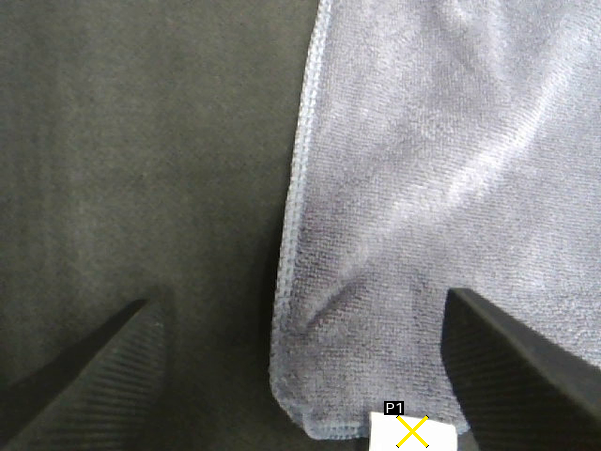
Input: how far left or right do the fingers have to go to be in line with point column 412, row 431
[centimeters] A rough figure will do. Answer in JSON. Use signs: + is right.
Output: {"right_cm": 4}
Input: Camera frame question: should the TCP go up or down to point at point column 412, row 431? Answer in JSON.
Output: {"answer": "down"}
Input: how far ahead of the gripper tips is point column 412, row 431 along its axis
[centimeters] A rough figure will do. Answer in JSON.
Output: {"answer_cm": 1}
